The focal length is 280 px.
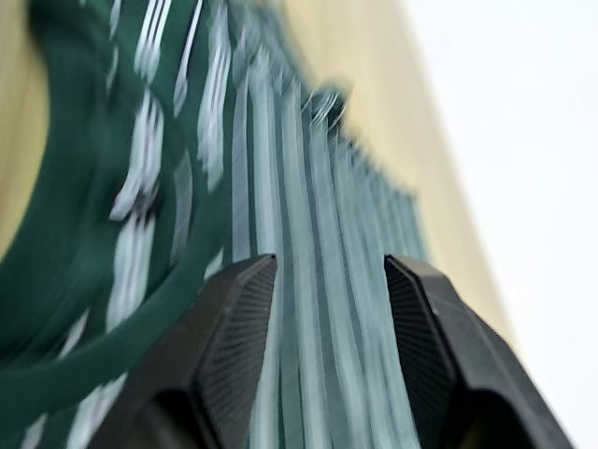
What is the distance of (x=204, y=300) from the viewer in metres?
0.07

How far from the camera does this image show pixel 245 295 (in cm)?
7.1

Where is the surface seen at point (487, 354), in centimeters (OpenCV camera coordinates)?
(3.6, 2.3, 5.7)

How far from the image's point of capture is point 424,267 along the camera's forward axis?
0.08 metres

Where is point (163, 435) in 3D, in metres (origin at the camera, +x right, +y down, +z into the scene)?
(-0.026, 0.037, 0.053)

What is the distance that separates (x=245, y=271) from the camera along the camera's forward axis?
7.7 cm

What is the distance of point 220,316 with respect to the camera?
0.06m

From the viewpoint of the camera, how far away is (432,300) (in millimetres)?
65

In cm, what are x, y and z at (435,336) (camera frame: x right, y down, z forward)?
(2.8, 2.1, 6.0)

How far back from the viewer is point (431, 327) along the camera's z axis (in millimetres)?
62

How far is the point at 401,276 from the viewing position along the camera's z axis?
0.261ft

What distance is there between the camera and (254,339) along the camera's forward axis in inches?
3.02
